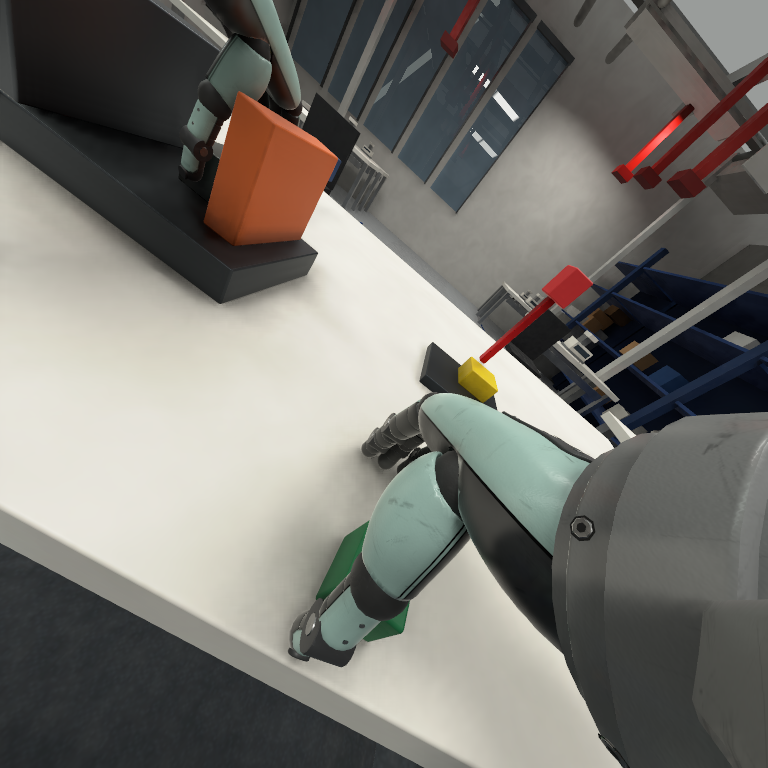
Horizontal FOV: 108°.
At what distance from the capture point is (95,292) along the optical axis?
0.172m

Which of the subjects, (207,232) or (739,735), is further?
(207,232)

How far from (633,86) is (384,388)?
7.373 m

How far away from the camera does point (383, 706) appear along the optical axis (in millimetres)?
126

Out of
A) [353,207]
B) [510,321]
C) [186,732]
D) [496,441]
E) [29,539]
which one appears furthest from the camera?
[510,321]

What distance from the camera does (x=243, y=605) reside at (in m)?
0.120

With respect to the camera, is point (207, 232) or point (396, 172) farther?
point (396, 172)

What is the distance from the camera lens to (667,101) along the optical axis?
4.353 m

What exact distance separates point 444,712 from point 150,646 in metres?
0.786

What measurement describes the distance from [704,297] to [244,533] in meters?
5.664

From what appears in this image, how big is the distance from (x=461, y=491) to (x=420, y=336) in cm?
42.0

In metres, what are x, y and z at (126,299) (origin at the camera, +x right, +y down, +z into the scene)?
(-0.170, -0.056, 0.181)

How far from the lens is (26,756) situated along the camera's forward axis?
43.9 centimetres

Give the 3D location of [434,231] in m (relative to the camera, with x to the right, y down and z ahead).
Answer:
(1.090, -3.292, 5.931)

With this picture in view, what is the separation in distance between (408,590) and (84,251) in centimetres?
27.9

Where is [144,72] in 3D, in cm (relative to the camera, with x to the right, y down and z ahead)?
(-20.2, -26.3, 23.2)

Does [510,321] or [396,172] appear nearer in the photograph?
[396,172]

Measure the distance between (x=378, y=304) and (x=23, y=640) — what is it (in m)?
0.883

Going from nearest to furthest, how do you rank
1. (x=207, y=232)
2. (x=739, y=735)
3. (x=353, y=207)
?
(x=739, y=735) → (x=207, y=232) → (x=353, y=207)

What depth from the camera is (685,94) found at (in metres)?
3.571

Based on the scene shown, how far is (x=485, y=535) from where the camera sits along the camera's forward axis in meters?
0.064

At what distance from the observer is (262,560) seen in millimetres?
134

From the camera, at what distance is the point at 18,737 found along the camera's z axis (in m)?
0.445
